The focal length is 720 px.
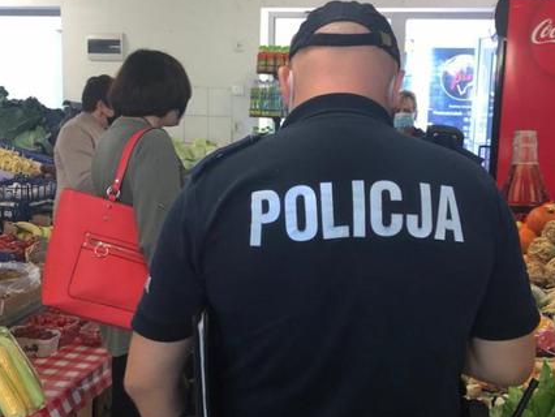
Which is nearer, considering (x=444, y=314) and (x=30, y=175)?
(x=444, y=314)

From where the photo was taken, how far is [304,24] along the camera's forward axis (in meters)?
1.31

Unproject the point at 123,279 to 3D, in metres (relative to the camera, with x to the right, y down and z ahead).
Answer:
(-0.47, 0.22, 2.23)

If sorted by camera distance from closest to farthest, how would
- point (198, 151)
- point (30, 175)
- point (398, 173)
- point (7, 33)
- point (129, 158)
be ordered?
point (398, 173) < point (129, 158) < point (30, 175) < point (198, 151) < point (7, 33)

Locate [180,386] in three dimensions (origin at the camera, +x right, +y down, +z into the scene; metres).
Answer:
(-0.18, 0.34, 1.38)

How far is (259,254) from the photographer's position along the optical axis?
1133mm

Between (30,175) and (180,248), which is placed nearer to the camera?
(180,248)

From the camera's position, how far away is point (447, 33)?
7234mm

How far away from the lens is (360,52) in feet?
4.08

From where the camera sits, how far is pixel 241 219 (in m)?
1.14

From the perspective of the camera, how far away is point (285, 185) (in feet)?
3.71

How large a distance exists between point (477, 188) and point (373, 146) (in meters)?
0.18

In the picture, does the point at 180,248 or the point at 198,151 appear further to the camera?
the point at 198,151

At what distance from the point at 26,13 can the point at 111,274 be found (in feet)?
22.9

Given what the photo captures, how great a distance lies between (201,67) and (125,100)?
202 inches

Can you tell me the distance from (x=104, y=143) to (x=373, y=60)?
1340mm

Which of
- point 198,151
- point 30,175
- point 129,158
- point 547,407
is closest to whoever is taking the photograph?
point 547,407

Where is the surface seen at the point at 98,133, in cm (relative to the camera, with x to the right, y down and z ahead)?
(-107, -45, 433)

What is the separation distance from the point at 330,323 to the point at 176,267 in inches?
10.6

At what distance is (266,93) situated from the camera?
20.7 ft

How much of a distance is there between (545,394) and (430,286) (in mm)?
895

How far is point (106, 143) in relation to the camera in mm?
2368

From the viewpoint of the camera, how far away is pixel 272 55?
19.7 ft
